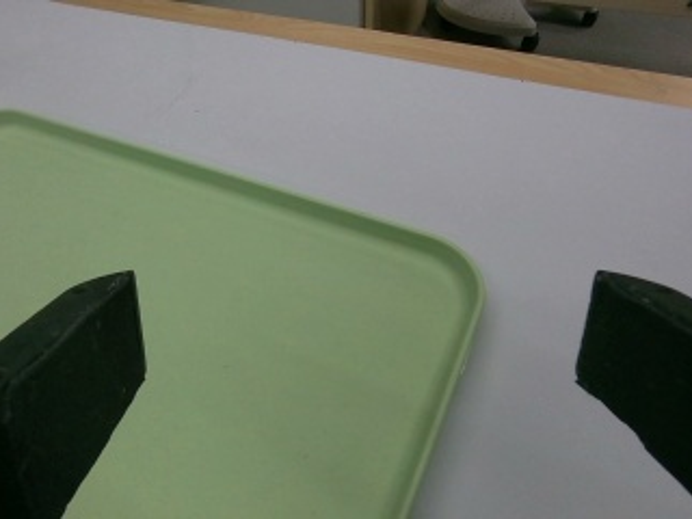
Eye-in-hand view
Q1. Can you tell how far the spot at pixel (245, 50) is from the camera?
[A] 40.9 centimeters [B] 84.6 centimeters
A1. A

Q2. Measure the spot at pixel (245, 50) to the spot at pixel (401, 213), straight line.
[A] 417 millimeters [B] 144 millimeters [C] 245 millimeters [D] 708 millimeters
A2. C

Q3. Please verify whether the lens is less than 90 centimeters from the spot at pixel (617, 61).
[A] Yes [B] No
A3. B

